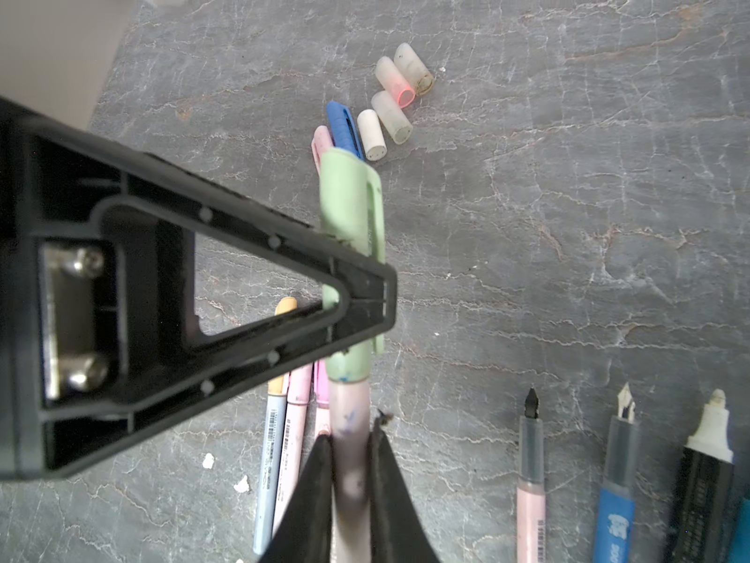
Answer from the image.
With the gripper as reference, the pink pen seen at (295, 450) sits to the left.
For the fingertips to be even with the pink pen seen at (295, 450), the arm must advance 6.2 cm.
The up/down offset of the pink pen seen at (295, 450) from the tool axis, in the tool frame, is 8.4 cm down.
